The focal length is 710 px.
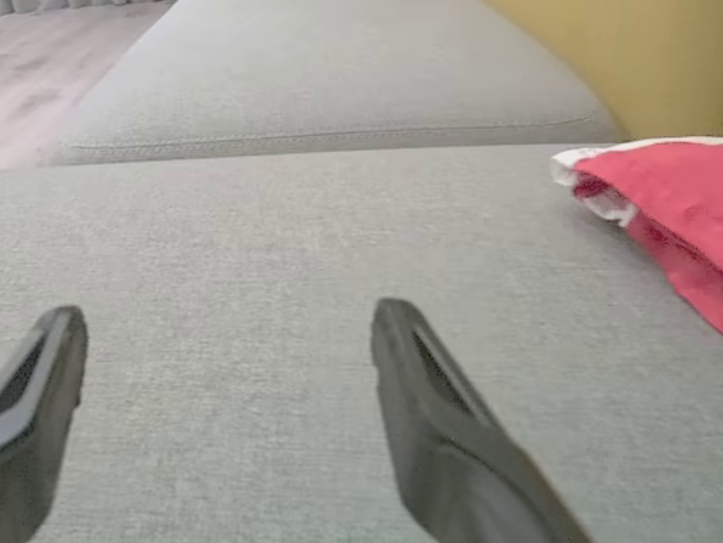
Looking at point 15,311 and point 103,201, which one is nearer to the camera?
point 15,311

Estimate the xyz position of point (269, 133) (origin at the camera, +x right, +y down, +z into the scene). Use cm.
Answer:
(-8.4, -12.7, 64.8)

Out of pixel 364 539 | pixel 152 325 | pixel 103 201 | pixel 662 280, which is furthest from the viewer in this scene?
pixel 103 201

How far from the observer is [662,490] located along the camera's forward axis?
0.229 m

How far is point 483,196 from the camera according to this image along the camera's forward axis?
398mm

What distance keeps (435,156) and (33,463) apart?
41.7 centimetres

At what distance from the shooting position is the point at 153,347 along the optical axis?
271mm

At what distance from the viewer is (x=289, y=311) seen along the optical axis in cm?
29.4

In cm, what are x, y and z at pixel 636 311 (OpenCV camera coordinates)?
(10.6, 1.6, 30.4)

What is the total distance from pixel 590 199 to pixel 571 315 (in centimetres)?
8.9

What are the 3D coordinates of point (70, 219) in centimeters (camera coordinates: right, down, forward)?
(-16.3, -2.9, 37.7)

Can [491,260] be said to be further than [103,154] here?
No

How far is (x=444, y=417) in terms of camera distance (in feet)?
0.288

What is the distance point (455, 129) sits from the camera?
0.659m

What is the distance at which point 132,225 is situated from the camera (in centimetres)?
36.6

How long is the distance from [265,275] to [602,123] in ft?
1.574

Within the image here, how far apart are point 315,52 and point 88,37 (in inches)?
95.24

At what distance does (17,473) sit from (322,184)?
352 mm

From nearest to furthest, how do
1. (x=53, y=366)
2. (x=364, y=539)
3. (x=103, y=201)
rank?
(x=53, y=366) < (x=364, y=539) < (x=103, y=201)

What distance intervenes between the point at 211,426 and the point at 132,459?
0.095ft

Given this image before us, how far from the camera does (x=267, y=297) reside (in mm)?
303

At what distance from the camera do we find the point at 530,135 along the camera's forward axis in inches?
26.36

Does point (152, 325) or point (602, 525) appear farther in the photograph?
point (152, 325)
